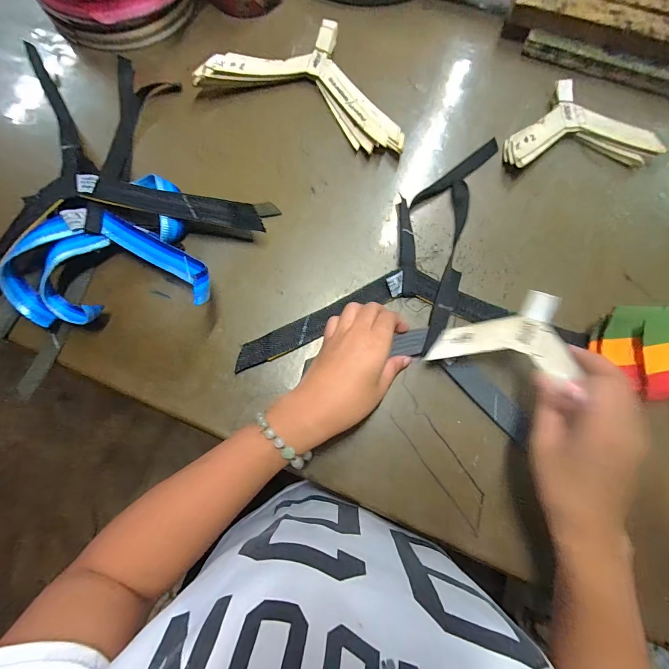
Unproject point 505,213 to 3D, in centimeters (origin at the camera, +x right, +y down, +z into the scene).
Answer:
(19.8, -14.0, 39.8)

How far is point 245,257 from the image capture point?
374 millimetres

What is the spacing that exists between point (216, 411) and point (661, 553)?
446mm

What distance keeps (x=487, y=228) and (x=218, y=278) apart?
0.305 m

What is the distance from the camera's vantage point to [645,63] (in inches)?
16.66

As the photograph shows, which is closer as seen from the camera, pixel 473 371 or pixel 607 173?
pixel 473 371

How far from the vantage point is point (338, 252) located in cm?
38.2

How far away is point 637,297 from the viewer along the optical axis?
1.219 feet

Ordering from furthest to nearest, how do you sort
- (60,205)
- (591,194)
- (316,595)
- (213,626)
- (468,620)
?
(591,194) → (60,205) → (468,620) → (316,595) → (213,626)

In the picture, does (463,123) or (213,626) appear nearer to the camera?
(213,626)

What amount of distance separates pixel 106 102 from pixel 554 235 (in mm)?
566

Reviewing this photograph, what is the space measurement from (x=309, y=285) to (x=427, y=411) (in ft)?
0.586

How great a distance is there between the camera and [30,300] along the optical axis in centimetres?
35.0

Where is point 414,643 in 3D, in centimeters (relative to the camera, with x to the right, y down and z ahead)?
(4.3, 16.7, 18.7)

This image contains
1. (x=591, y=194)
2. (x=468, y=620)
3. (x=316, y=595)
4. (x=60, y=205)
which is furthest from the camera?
(x=591, y=194)

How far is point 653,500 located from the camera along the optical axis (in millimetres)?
341

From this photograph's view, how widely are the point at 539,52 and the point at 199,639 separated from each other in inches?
26.07

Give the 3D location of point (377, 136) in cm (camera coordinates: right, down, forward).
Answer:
(4.9, -22.8, 39.4)

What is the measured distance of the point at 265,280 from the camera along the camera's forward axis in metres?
0.368

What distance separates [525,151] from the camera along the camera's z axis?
0.392m

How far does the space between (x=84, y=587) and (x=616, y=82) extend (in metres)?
0.755

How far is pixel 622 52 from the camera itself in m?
0.423

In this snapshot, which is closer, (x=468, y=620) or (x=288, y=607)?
(x=288, y=607)
